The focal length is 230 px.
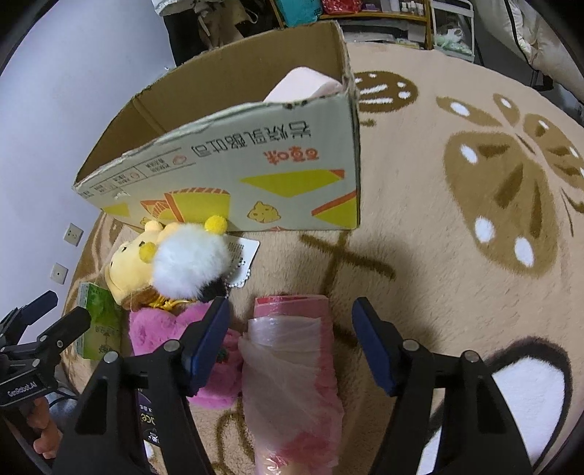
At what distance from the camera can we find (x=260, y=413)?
0.095 meters

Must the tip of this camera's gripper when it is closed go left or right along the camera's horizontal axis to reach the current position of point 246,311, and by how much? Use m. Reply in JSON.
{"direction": "left", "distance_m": 0.033}

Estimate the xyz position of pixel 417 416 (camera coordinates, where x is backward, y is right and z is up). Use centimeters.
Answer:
(-4.0, 3.4, -4.7)

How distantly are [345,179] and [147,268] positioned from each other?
0.159 metres

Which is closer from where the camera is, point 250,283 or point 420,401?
point 420,401

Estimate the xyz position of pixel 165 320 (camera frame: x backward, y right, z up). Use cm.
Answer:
(-12.9, -8.5, -5.3)

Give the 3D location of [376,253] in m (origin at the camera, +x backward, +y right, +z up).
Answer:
(-0.146, 0.058, -0.007)

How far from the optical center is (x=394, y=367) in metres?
0.063

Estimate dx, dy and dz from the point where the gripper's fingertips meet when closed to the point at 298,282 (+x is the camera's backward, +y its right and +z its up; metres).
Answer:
(-0.026, 0.004, 0.009)

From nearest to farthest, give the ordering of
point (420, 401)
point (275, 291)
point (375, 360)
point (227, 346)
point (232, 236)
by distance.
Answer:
point (420, 401)
point (375, 360)
point (227, 346)
point (275, 291)
point (232, 236)

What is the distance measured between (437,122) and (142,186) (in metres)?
0.274

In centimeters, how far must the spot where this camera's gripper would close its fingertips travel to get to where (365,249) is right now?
6.2

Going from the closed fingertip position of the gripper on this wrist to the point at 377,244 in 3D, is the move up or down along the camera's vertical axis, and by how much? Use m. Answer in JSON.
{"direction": "up", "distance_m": 0.035}

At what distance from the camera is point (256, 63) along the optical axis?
0.159 meters

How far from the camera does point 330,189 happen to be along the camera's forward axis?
0.117m

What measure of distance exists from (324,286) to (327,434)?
96mm

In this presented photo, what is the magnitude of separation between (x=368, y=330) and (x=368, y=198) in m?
0.108

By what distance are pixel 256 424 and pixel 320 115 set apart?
0.151 m

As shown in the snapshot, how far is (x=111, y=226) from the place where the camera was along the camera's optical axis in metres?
0.277

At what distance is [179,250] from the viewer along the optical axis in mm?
133

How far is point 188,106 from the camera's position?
0.683 ft

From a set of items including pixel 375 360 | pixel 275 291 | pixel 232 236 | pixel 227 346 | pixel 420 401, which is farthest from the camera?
pixel 232 236

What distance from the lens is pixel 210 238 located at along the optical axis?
144 mm

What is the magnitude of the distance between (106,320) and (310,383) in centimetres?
19.6

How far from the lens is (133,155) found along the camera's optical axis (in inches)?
3.71

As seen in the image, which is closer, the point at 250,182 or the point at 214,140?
the point at 214,140

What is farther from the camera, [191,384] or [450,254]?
[450,254]
